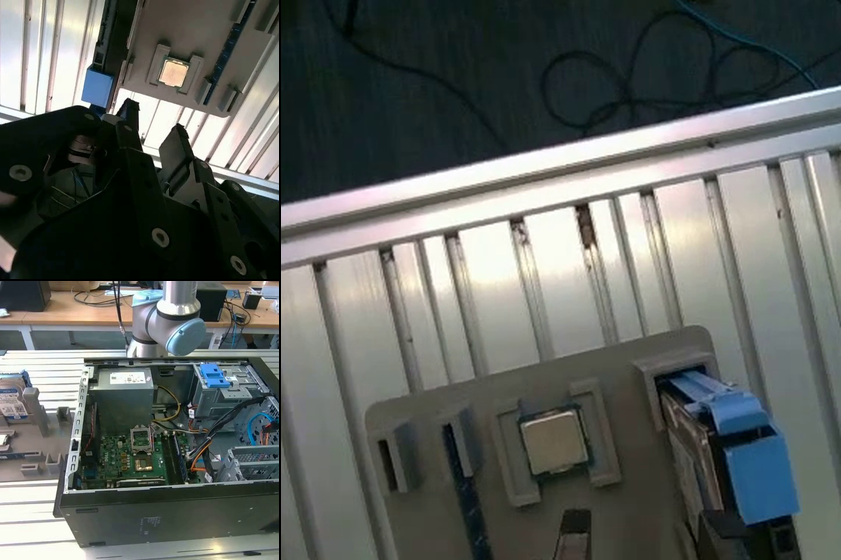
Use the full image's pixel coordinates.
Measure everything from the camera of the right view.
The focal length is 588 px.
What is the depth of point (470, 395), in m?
0.337
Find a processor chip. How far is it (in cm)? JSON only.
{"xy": [553, 439], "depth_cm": 32.7}
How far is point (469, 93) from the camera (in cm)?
117.7
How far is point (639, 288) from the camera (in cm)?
35.1
